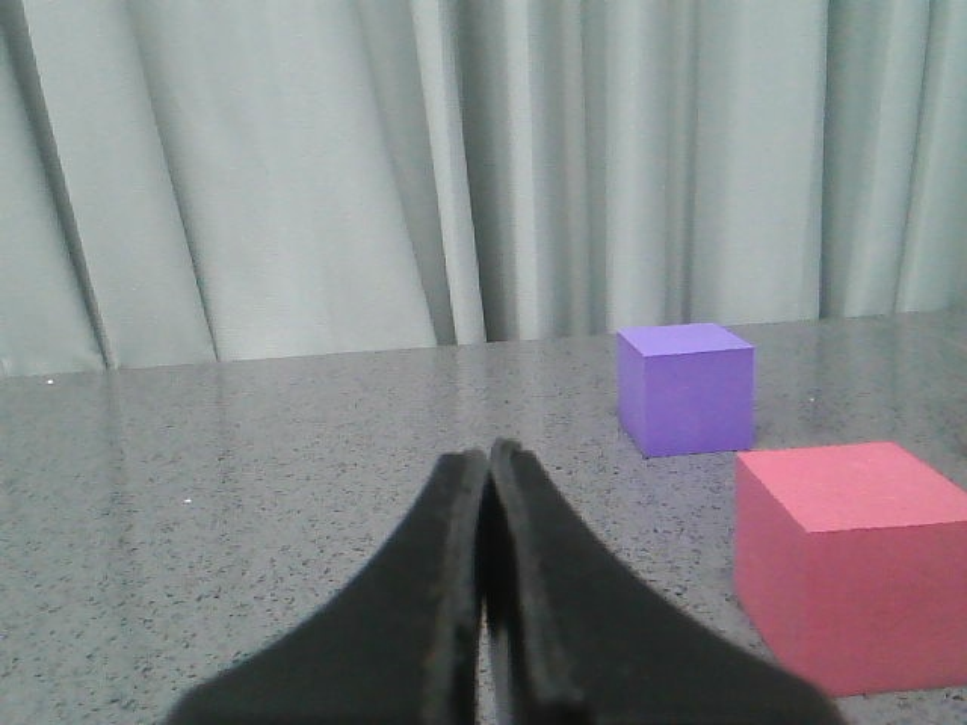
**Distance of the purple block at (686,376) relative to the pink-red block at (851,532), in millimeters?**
They're about 186 millimeters apart.

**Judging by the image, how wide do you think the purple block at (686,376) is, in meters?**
Best guess: 0.08 meters.

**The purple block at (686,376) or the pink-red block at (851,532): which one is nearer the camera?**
That would be the pink-red block.

